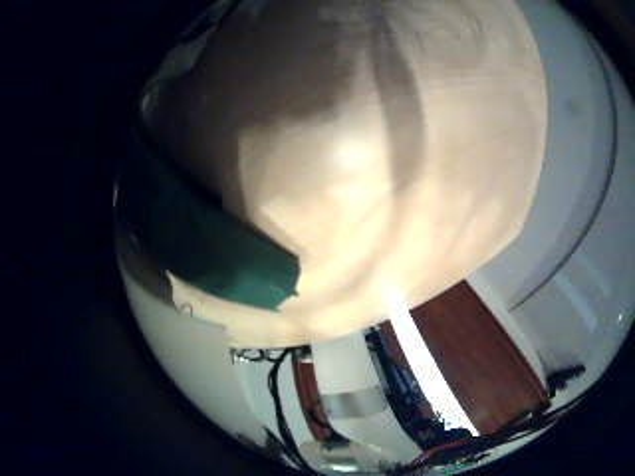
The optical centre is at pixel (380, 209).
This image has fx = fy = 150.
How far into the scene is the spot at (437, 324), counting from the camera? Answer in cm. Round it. 109
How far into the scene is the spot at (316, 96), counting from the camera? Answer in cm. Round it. 4
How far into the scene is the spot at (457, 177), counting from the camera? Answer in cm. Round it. 8
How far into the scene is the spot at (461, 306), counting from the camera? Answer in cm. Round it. 109
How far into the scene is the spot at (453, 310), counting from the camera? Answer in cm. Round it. 111
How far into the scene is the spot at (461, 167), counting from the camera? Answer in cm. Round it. 8
